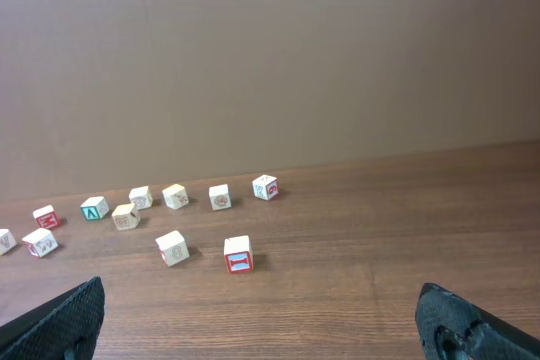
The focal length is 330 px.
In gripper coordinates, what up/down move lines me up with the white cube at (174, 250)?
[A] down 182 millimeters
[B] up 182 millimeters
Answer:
A
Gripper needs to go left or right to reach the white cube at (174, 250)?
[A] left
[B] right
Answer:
A
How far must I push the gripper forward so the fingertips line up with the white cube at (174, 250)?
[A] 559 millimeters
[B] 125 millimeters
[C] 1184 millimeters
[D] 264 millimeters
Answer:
D
